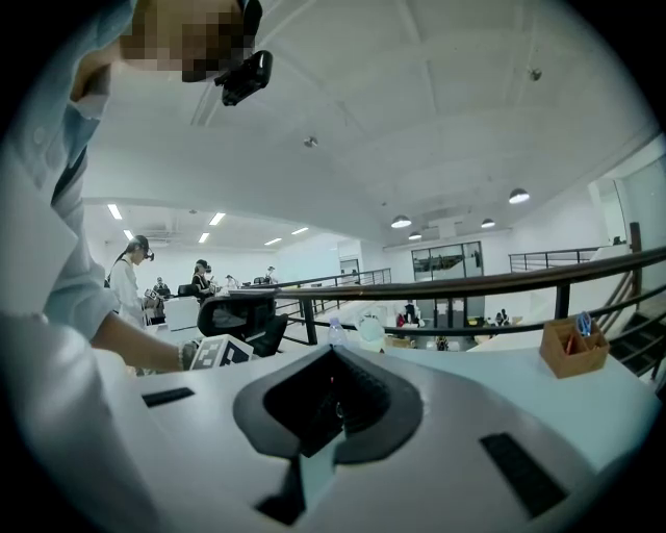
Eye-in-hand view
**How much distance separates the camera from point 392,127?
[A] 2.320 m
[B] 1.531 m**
[A] 2.320 m

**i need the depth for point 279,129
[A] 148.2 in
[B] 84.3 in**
[B] 84.3 in

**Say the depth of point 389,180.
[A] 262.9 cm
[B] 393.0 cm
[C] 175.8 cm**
[B] 393.0 cm

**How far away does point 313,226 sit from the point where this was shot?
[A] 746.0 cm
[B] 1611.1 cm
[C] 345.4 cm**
[C] 345.4 cm

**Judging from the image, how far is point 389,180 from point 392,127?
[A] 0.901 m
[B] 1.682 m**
[B] 1.682 m

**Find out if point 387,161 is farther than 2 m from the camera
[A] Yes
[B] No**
[A] Yes

